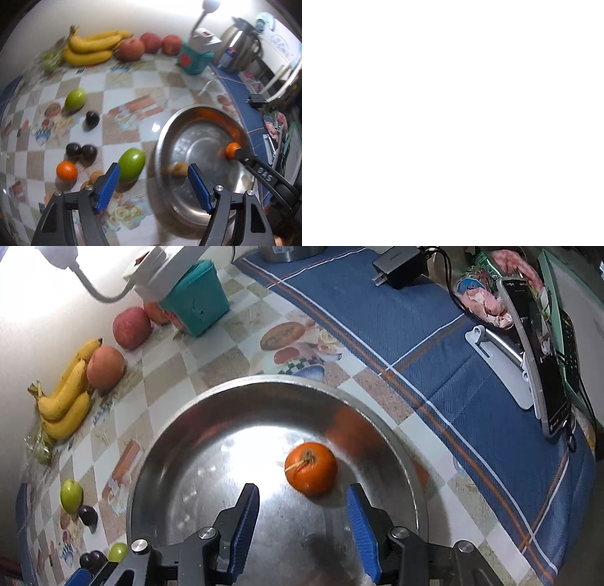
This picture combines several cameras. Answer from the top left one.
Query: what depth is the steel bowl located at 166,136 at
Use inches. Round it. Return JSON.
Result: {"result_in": 7}
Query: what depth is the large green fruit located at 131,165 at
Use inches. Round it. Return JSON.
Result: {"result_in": 6}
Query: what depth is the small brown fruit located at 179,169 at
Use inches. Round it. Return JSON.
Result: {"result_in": 7}
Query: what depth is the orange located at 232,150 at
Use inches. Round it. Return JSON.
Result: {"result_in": 8}
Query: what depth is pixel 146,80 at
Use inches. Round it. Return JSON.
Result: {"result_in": 10}
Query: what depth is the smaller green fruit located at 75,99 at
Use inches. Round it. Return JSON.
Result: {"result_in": 7}
